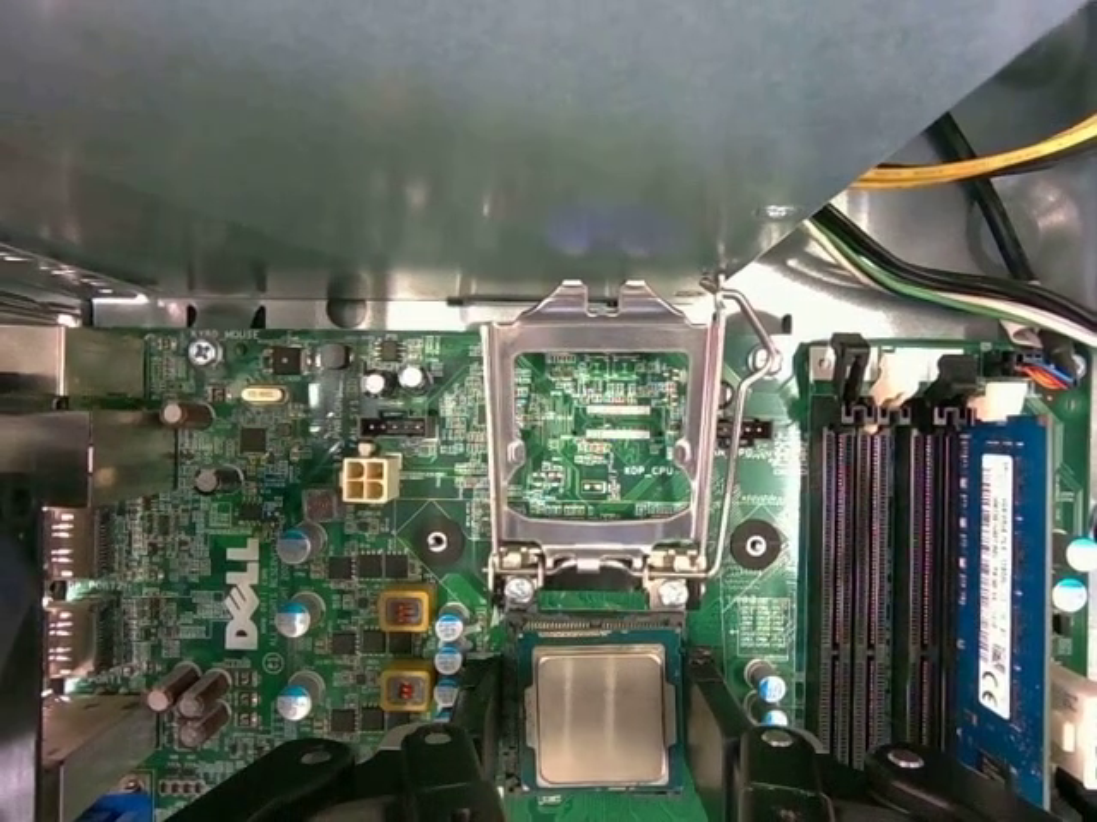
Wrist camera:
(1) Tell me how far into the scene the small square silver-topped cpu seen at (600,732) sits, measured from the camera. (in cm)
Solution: 15.3 centimeters
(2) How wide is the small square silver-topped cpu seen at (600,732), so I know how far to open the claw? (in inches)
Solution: 1.3 inches
